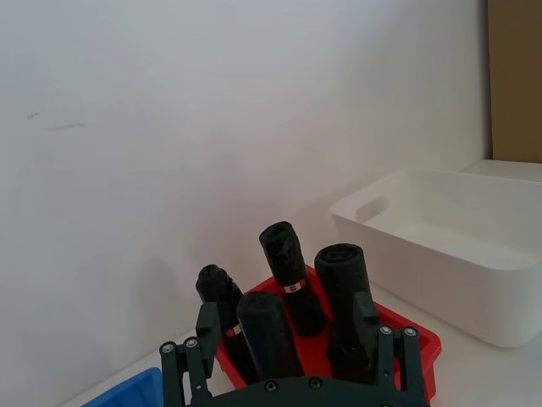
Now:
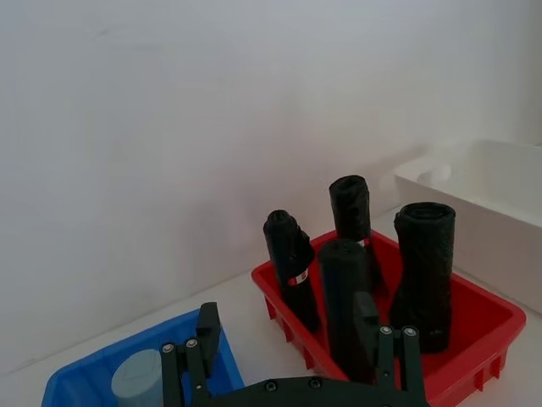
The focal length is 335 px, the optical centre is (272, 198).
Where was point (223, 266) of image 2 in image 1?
[177, 321]
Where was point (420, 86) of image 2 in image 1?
[349, 126]
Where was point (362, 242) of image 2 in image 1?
[297, 285]
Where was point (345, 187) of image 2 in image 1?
[274, 235]
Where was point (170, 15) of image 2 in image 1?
[96, 92]
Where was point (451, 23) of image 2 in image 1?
[368, 69]
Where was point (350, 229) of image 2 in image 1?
[284, 274]
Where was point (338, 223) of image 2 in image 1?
[273, 269]
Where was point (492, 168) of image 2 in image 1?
[423, 195]
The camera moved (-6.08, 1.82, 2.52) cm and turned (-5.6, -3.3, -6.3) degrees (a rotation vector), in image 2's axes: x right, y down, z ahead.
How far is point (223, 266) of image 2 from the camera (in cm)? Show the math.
Match in image 1: (177, 321)
Lens distortion: small
Corrected for the turn = (177, 321) rotated by (5.6, 3.3, 6.3) degrees = (189, 274)
Parallax in x = 189 − 223 = -34 px
Pixels from centre = 189 − 272 = -83 px
Depth = (focal length × move right − pixels from centre × move ahead) / parallax = (335 × (-6.08) − (-83) × 2.52) / (-34) = (-2036.8 − (-209.16)) / (-34) = -1827.64 / (-34) = 53.8 cm
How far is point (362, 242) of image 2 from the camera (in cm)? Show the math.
Match in image 1: (297, 285)
Lens distortion: small
Corrected for the turn = (297, 285) rotated by (5.6, 3.3, 6.3) degrees = (308, 254)
Parallax in x = 308 − 362 = -54 px
Pixels from centre = 308 − 272 = 36 px
Depth = (focal length × move right − pixels from centre × move ahead) / parallax = (335 × (-6.08) − 36 × 2.52) / (-54) = (-2036.8 − 90.72) / (-54) = -2127.52 / (-54) = 39.4 cm
